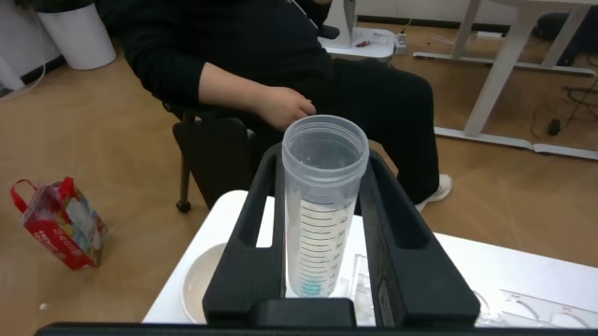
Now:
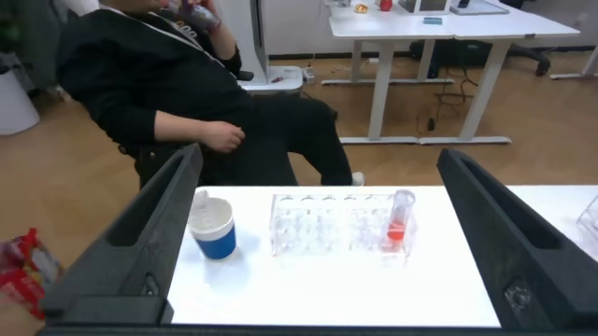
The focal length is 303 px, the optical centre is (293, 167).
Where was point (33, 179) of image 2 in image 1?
[97, 117]
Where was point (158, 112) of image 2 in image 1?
[207, 65]
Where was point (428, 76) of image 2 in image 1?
[559, 62]
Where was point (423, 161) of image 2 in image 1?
[534, 174]
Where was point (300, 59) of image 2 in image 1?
[392, 23]
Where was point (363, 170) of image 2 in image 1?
[451, 173]
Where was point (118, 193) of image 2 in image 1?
[170, 147]
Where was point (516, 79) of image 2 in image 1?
out of view
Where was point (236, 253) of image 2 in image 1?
out of view
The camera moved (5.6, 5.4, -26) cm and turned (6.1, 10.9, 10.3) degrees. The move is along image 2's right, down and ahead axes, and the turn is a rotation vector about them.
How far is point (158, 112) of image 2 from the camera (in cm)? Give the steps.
In image 1: (207, 65)
Lens distortion: small
With the camera's turn undone = (207, 65) rotated by (-6.1, -10.9, -10.3) degrees = (129, 116)
Shift in x = 129 − 158 = -29 px
Pixels from centre = 129 − 293 = -164 px
Depth = (focal length × move right − pixels from centre × move ahead) / shift = (303 × 5.6 − (-164) × (-26)) / (-29) = (1696.8 − 4264) / (-29) = -2567.2 / (-29) = 88.5 cm
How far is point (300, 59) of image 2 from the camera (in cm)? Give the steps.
In image 1: (392, 23)
Lens distortion: small
With the camera's turn undone = (392, 23) rotated by (-6.1, -10.9, -10.3) degrees = (307, 56)
Shift in x = 307 − 300 = 7 px, too small to triangulate
Estimated depth ≈ 335.4 cm
